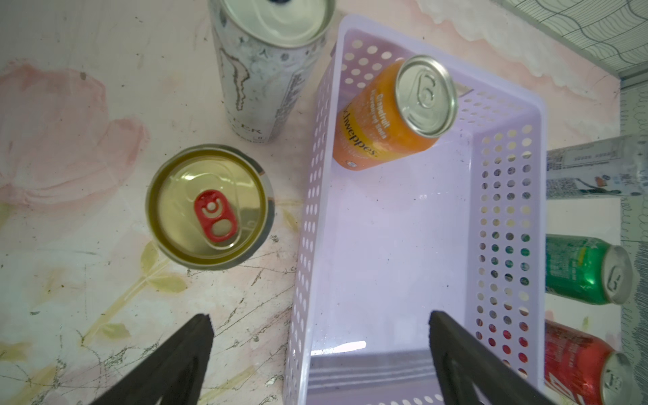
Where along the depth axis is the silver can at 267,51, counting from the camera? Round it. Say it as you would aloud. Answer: Four inches
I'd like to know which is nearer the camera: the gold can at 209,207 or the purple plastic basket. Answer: The gold can
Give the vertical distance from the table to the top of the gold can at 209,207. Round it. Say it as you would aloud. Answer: Five inches
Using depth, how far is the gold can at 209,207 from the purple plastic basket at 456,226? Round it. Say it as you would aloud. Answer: Twelve inches
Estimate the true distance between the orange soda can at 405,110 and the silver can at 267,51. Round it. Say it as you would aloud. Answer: Four inches
